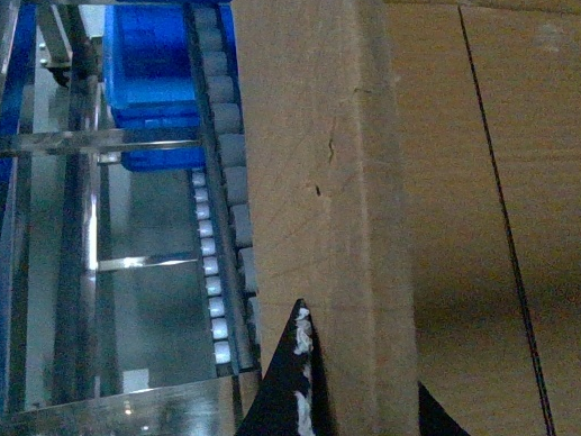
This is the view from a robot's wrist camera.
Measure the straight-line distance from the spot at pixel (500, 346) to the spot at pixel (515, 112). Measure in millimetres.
146
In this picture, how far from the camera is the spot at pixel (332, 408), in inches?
3.0
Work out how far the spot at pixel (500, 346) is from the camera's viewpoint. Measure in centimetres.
24.6
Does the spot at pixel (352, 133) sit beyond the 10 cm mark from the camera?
No
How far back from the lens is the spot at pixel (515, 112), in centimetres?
28.9
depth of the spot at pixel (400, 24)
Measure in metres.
0.287
